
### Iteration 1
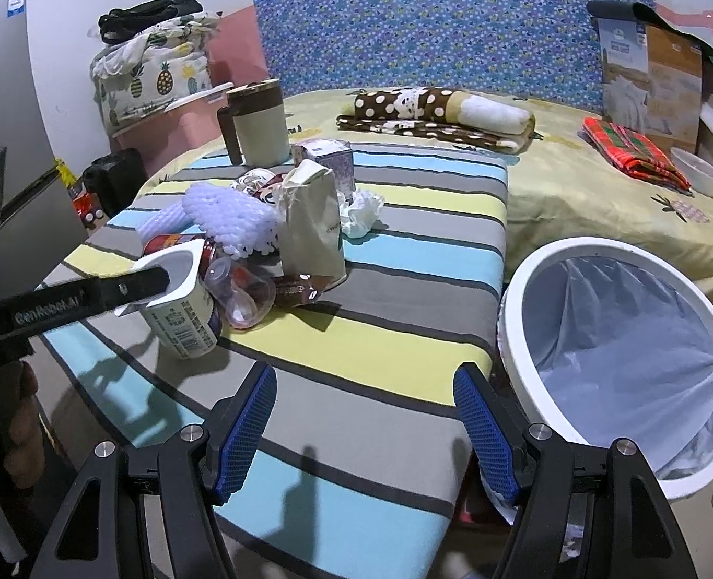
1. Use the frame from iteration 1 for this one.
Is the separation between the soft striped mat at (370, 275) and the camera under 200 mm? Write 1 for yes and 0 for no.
0

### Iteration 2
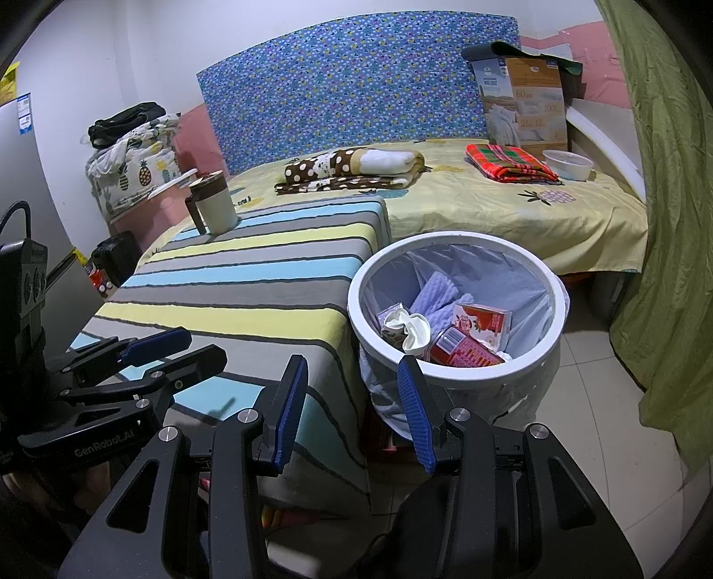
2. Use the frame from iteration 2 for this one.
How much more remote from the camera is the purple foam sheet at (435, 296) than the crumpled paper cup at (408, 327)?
About 144 mm.
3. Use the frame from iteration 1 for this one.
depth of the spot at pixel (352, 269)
About 256 mm.
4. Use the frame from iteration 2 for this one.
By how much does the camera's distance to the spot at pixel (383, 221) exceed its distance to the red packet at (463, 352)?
About 263 mm.
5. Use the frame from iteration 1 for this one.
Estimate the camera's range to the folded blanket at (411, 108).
About 721 mm.
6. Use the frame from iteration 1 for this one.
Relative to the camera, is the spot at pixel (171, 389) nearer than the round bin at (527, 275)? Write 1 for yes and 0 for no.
1
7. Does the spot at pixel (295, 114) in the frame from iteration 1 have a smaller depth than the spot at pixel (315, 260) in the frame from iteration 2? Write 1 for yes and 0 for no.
0
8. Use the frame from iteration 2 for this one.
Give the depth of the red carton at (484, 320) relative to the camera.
About 302 mm.
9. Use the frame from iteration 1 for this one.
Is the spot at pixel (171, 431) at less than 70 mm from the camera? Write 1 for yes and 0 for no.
0
